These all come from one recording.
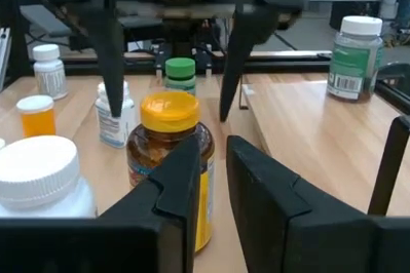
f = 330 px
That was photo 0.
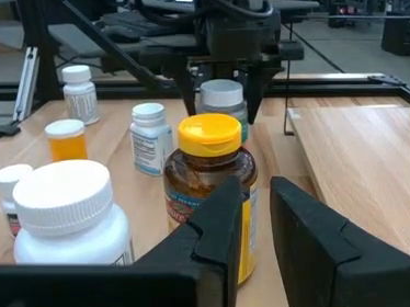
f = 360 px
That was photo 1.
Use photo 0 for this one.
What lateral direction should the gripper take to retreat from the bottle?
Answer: right
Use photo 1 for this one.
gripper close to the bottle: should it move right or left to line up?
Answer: left
